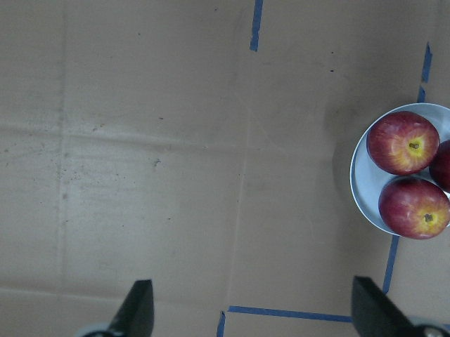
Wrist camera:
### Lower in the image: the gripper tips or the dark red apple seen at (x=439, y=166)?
In the image, the gripper tips appear lower than the dark red apple seen at (x=439, y=166).

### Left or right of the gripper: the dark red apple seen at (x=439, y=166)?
Confirmed: right.

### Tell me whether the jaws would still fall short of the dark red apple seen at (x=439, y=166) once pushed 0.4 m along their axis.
No

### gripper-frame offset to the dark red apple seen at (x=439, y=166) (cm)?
The gripper should go 26.5 cm to the right, 3.6 cm up and 26.5 cm forward.

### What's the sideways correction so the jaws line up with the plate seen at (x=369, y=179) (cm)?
From here, 18.8 cm to the right.

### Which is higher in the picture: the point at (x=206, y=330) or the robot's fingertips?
The robot's fingertips are higher in the picture.

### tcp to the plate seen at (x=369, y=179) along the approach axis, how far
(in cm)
30.0 cm.

